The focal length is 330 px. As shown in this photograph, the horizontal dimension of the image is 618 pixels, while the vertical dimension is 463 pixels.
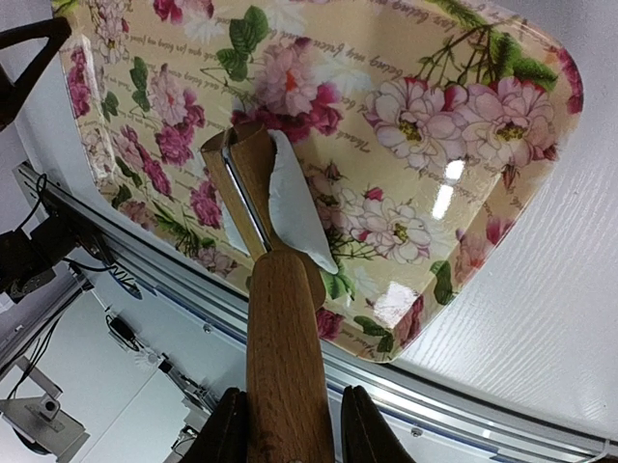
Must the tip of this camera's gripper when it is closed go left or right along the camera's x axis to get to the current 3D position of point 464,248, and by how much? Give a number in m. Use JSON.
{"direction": "right", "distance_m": 0.067}

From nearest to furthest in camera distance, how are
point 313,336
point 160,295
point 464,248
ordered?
point 313,336
point 464,248
point 160,295

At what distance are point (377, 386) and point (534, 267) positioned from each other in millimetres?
169

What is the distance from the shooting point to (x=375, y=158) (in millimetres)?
126

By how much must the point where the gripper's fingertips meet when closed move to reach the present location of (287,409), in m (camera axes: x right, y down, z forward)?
(-0.006, -0.004, -0.014)

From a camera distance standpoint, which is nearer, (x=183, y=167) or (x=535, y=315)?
(x=535, y=315)

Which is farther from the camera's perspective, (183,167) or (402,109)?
(183,167)

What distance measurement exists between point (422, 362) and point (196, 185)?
0.192 metres

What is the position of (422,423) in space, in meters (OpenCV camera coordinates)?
(0.107, 0.172, 0.251)

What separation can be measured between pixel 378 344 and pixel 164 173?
0.594 ft

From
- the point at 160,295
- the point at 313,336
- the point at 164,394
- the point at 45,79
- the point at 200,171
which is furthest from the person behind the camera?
the point at 164,394

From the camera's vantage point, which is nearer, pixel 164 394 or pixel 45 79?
pixel 45 79

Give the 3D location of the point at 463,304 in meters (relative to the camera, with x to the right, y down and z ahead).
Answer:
(0.083, 0.037, 0.157)

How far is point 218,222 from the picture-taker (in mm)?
212

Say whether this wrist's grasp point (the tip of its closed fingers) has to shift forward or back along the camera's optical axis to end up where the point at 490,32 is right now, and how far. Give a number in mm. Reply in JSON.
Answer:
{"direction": "back", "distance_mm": 18}

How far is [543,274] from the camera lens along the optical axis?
0.120 meters

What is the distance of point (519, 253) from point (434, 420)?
19.3cm

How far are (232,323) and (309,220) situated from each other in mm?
199

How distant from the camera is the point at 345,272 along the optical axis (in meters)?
0.181

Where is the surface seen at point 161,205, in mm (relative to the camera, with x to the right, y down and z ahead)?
(-108, -20, 241)

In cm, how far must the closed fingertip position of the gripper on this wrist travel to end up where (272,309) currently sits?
3.2

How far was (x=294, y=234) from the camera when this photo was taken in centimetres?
14.0

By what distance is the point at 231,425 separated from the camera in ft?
0.224

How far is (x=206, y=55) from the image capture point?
12.9 centimetres

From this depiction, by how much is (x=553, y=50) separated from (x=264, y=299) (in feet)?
0.412

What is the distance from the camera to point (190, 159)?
0.601ft

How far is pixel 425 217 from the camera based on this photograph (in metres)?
0.133
